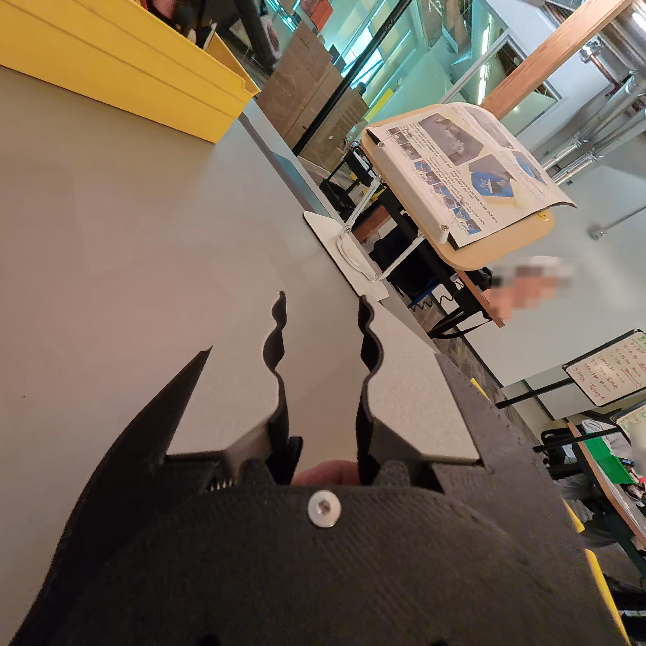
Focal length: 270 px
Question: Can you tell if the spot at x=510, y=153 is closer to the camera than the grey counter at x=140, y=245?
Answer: No

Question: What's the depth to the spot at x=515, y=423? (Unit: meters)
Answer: 3.90 m

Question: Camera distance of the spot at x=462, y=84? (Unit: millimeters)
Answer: 3223 mm

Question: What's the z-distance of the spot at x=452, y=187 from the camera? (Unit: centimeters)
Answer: 47 cm

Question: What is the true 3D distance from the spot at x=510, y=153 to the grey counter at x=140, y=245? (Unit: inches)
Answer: 26 in

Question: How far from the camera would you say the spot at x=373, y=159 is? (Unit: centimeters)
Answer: 49 cm

